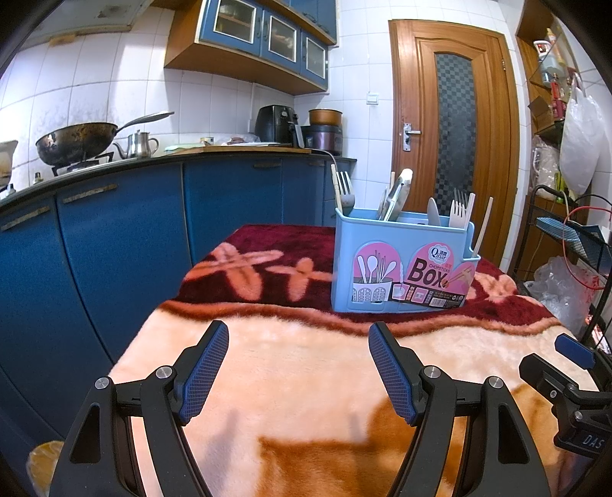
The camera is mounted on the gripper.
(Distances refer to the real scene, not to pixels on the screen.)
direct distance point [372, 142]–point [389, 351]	160 cm.
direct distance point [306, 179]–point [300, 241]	75 cm.
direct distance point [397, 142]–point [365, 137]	25 cm.
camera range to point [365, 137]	140 cm.
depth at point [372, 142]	138 cm.
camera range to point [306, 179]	111 cm.
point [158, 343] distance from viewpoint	19 cm.
